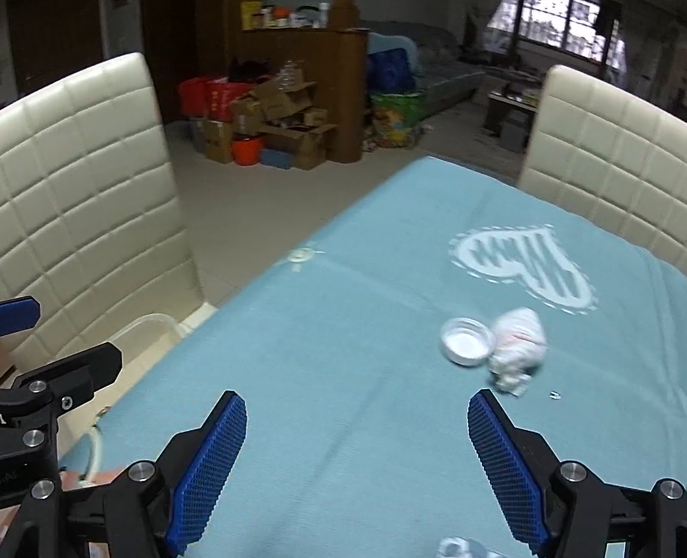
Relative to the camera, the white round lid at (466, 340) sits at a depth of 0.272 m.
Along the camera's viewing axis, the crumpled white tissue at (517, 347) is 0.243 m out.
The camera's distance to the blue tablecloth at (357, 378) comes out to 0.256 m.
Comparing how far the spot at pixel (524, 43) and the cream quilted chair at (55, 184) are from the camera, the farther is the spot at pixel (524, 43).
